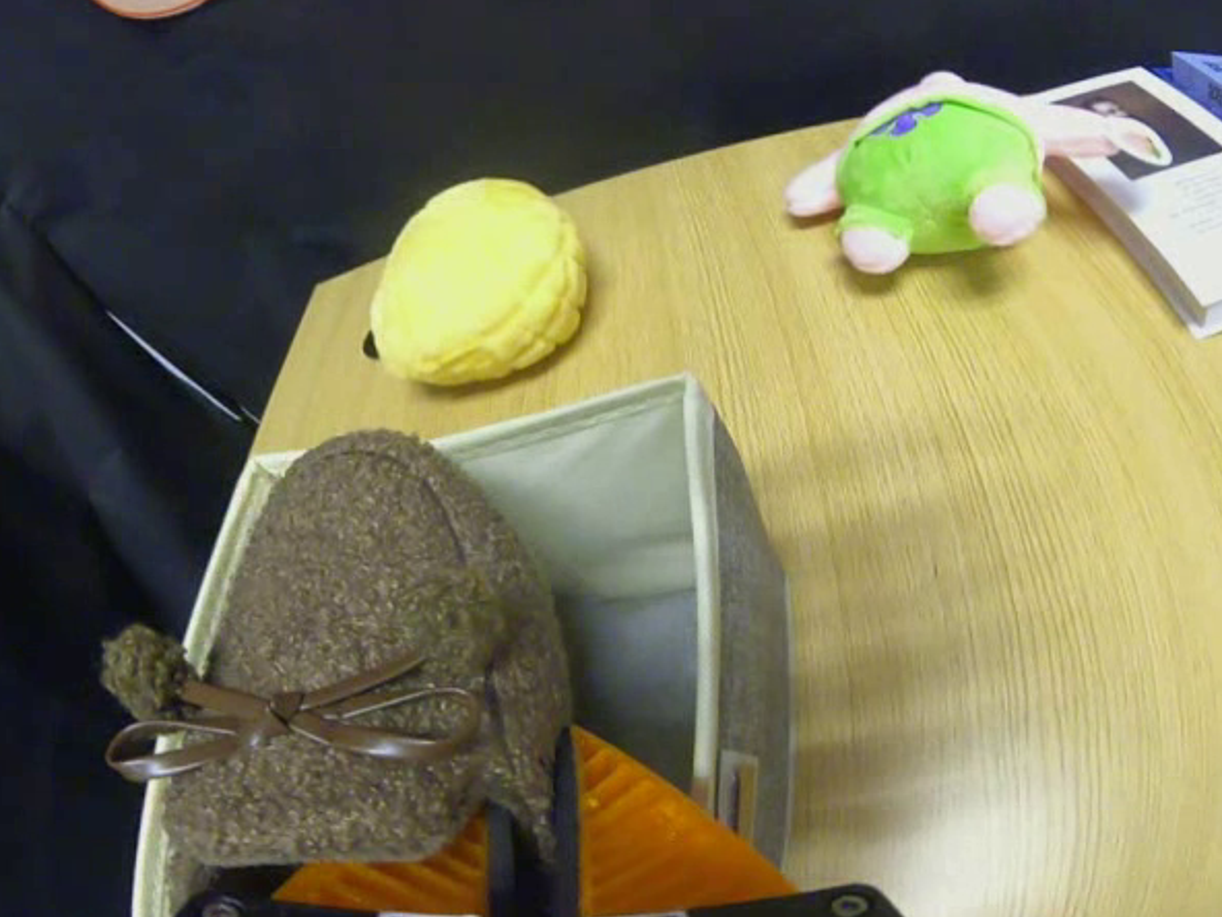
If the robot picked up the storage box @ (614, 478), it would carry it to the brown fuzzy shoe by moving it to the left in the frame.
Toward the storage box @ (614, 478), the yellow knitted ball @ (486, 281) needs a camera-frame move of 2.3 in to the right, 5.4 in down and 7.4 in back.
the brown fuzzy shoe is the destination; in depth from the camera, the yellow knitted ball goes closer
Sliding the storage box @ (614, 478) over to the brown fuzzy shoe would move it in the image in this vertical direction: down.
